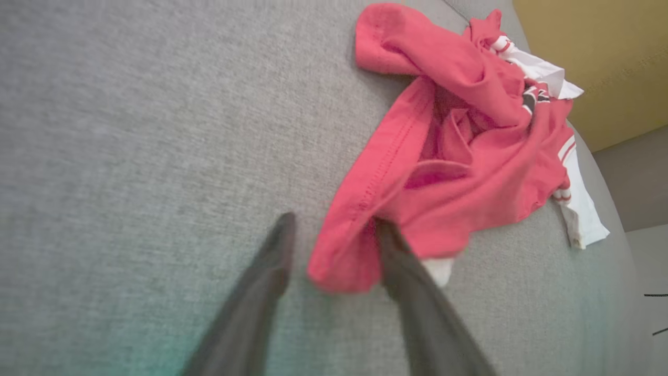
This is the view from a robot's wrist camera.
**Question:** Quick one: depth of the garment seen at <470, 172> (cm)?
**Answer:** 13.0 cm

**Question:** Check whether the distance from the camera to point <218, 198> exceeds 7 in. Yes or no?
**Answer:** no

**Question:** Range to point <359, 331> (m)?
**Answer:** 0.107 m

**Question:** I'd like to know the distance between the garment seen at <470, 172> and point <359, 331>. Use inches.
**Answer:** 3.7 in

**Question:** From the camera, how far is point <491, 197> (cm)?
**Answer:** 13.1 cm

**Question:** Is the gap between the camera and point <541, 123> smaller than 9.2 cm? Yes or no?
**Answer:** no

